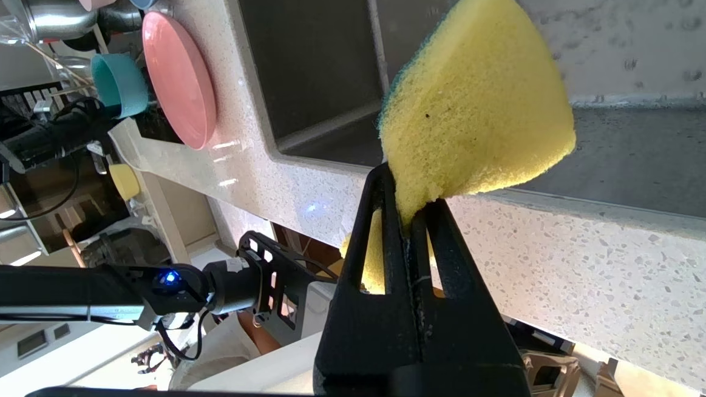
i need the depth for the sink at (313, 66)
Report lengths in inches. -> 21.1 in.
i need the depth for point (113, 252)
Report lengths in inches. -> 48.9 in.
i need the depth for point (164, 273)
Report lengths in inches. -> 22.7 in.
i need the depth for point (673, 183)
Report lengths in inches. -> 9.2 in.
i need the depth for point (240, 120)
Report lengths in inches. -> 21.0 in.
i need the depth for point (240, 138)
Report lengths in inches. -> 21.9 in.
